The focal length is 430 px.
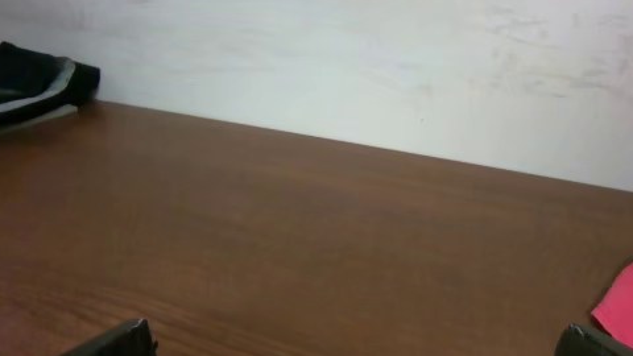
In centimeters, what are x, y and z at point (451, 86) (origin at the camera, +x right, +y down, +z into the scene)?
(18.5, -12.5, 57.1)

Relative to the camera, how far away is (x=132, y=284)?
37.2 cm

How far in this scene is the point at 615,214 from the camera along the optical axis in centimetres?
49.1

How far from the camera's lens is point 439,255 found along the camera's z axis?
0.41 m

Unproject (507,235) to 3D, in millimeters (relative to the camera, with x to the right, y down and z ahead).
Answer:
(207, 62, 446)

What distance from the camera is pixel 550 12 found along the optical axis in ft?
1.61

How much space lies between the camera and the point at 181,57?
2.293ft

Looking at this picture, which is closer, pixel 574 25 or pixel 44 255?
pixel 44 255

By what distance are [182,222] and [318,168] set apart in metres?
0.20

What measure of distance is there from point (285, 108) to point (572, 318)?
0.48 meters

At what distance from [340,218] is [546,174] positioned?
319mm

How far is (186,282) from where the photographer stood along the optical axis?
37.4cm

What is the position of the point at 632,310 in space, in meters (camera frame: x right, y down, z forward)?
(0.265, 0.111, 0.332)

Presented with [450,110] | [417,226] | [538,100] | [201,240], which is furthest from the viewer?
[450,110]

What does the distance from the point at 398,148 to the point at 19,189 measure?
1.567ft

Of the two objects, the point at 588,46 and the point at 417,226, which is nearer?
the point at 417,226

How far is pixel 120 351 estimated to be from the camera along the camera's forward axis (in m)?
0.08

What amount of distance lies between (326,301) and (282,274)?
0.165ft

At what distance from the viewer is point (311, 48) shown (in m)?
0.62

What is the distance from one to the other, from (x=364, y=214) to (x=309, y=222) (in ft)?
0.21

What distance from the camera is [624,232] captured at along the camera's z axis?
45.6 centimetres

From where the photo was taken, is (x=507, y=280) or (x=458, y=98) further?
(x=458, y=98)

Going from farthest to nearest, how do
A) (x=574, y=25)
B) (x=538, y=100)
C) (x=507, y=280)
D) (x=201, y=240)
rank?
(x=538, y=100) > (x=574, y=25) > (x=201, y=240) > (x=507, y=280)
